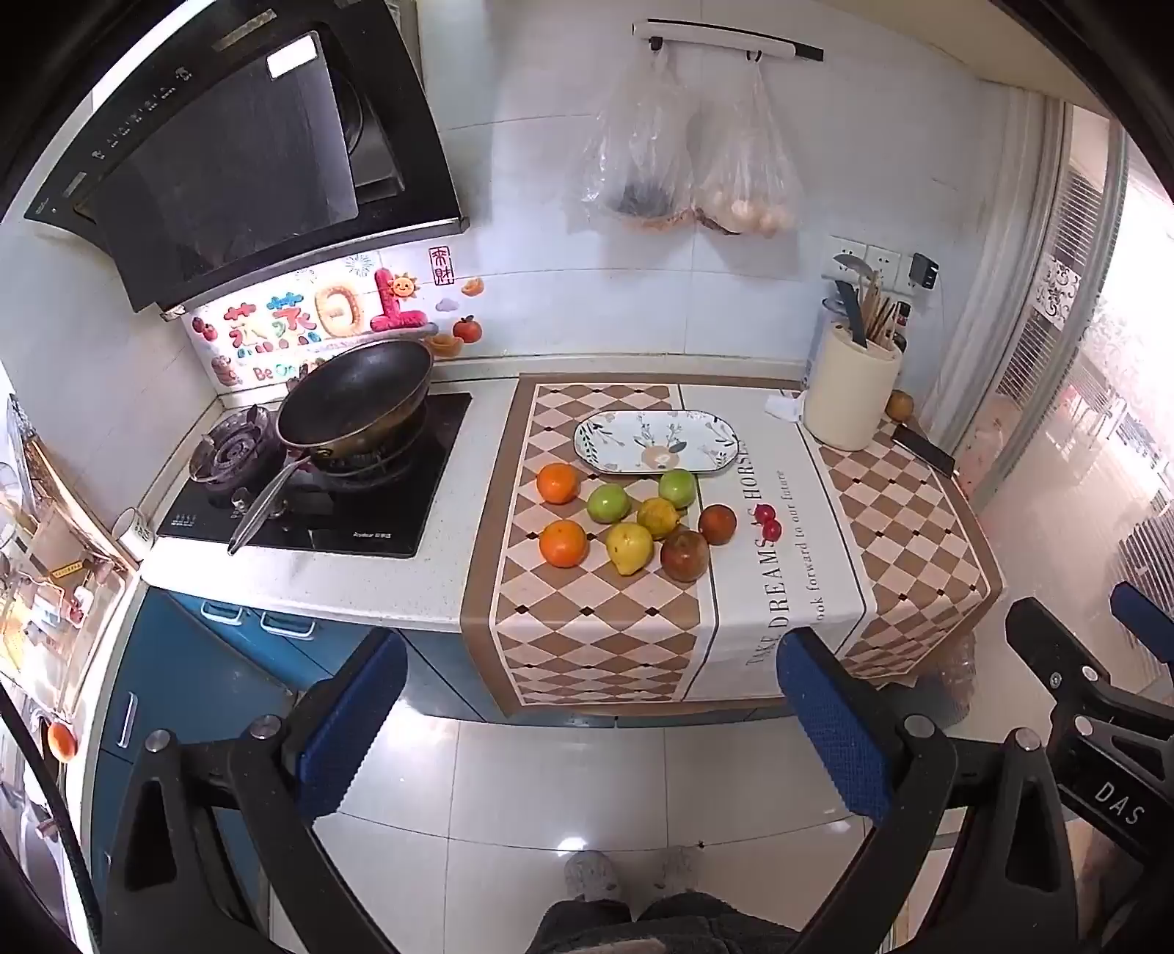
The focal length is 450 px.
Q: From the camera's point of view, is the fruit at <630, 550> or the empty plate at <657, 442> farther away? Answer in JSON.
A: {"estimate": "empty plate"}
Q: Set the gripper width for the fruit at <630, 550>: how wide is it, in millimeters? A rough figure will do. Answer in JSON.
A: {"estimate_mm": 63}
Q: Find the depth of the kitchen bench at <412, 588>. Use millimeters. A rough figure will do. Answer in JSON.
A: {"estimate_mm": 590}
